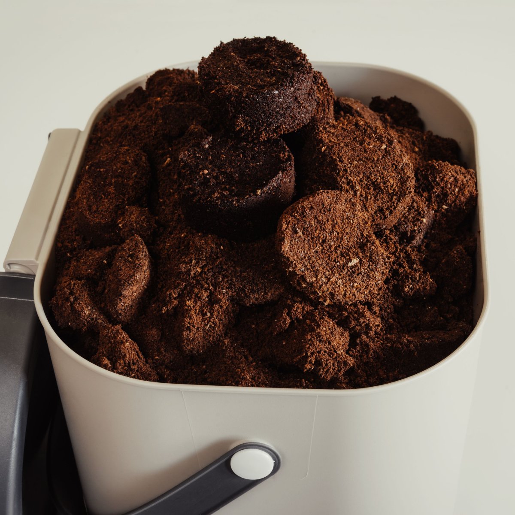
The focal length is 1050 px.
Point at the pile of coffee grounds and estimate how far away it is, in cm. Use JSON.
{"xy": [263, 232], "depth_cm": 49.9}
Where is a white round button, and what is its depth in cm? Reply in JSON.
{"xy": [252, 463], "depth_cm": 46.9}
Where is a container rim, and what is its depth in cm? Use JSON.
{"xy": [262, 391], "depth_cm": 44.3}
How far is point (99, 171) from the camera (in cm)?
54.0
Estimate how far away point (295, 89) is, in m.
0.495
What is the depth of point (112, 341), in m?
0.475
